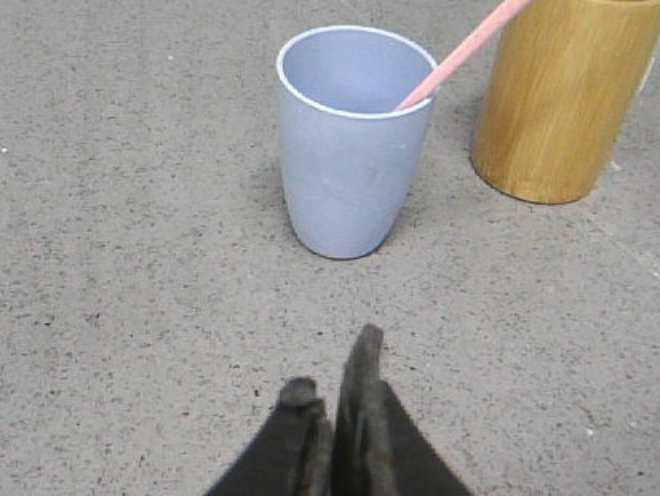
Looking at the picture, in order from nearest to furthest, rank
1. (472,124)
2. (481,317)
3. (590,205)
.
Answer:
(481,317) < (590,205) < (472,124)

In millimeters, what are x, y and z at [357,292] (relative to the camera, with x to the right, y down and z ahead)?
(14, 23, 414)

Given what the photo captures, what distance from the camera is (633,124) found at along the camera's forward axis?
54.7cm

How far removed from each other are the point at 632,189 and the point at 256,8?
0.315m

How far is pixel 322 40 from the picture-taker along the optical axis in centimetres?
39.5

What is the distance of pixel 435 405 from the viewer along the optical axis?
14.50 inches

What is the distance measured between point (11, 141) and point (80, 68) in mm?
86

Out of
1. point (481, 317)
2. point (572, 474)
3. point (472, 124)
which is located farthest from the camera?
point (472, 124)

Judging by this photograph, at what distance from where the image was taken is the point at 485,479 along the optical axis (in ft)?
1.126

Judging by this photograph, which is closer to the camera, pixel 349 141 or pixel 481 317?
pixel 349 141

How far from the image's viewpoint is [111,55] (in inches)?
21.79

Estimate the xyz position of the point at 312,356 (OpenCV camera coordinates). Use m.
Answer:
(-0.009, 0.053, 0.383)

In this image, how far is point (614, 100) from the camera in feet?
1.399

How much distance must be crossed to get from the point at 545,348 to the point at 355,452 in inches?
12.45

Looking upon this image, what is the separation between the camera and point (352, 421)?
108mm

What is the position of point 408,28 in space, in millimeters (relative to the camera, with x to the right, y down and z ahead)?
(62, -173, 617)

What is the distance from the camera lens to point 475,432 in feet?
1.179

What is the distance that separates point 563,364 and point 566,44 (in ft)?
0.536

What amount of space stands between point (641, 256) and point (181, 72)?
0.324m

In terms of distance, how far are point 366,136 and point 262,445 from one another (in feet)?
0.874

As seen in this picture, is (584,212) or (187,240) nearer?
(187,240)

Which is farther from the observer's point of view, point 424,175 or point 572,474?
point 424,175

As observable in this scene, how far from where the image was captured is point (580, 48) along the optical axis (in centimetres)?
40.1
